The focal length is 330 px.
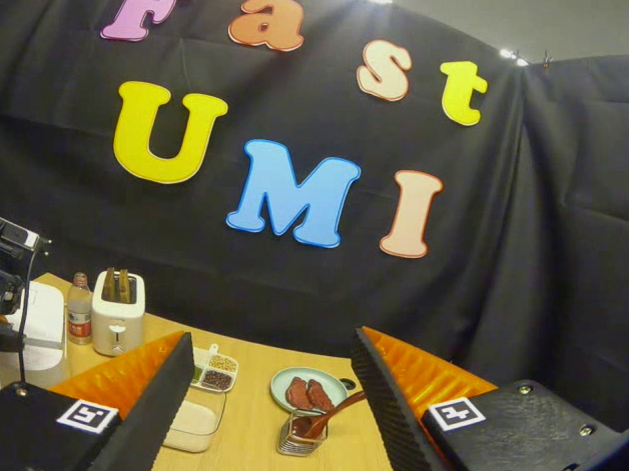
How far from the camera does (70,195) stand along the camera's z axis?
2.463 feet

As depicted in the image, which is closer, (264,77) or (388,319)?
(264,77)

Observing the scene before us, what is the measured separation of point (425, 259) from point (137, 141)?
978 millimetres

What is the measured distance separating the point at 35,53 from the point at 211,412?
1272 mm

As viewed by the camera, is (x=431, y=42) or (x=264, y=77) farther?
(x=431, y=42)

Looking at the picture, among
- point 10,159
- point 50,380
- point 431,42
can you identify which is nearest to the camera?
point 50,380

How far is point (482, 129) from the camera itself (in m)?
1.004

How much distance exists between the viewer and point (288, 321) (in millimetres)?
990

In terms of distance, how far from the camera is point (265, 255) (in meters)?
0.938

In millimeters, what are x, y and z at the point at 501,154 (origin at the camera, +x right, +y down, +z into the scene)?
(700, -310, 1008)

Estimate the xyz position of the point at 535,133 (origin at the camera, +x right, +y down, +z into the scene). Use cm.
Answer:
(81.4, -37.7, 90.3)

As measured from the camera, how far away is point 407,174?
970 millimetres

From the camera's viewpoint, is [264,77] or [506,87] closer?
[264,77]

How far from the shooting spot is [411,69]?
0.923 m

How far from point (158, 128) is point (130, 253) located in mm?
429

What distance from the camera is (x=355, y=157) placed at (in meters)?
0.932

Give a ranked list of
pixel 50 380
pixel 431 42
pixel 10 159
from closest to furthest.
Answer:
pixel 50 380
pixel 10 159
pixel 431 42

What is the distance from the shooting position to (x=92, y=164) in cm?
74.4

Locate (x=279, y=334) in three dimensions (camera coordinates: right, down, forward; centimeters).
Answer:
(-10.3, 36.5, 99.3)

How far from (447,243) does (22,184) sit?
1411mm

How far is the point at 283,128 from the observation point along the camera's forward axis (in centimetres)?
86.7

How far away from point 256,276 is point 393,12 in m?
1.153

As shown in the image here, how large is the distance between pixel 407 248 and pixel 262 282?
469 mm
